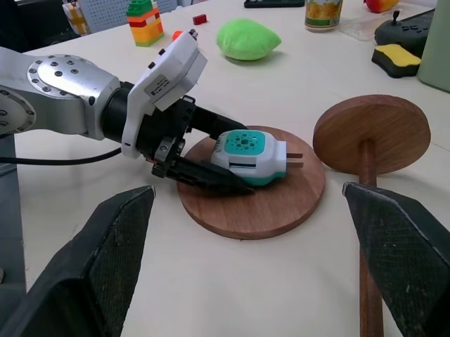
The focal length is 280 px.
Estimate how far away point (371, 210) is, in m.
0.085
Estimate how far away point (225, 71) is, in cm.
43.4
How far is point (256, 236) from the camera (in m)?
0.218
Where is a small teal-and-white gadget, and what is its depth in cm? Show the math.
Pixel: (252, 154)
Opposite edges: (218, 137), (286, 172)
Span in pixels = sqrt((286 - 218)^2 + (172 - 137)^2) = 76 px
True span: about 6.5 cm
Distance from the camera = focal length * true span / span in pixels = 280 * 6.5 / 76 = 23.9 cm
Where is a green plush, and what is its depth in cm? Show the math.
Pixel: (244, 40)
Opposite edges: (216, 39), (280, 39)
Span in pixels = 280 - 216 = 64 px
True span: about 10.1 cm
Distance from the camera = focal length * true span / span in pixels = 280 * 10.1 / 64 = 44.2 cm
